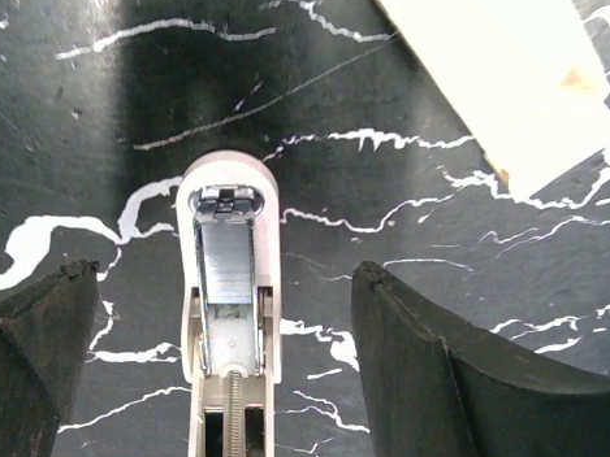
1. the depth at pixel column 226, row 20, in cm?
About 13.1 cm.
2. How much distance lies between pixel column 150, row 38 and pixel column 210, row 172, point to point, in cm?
The distance is about 3.6 cm.
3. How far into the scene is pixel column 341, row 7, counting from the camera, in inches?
The camera is 5.1 in from pixel column 341, row 7.
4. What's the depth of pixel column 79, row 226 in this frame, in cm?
I'd estimate 15.9 cm.
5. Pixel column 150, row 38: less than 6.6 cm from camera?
no
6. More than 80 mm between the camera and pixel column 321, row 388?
yes
